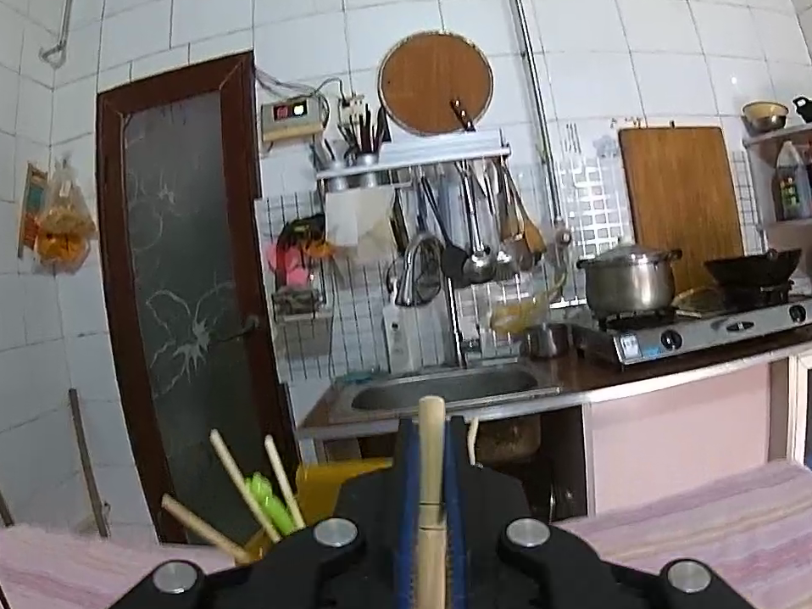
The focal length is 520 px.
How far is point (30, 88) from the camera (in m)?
1.44
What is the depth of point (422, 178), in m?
1.57
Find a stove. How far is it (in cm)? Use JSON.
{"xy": [620, 340], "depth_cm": 114.7}
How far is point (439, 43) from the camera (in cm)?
159.3
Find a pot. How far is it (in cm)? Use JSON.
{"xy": [630, 279], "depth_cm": 123.9}
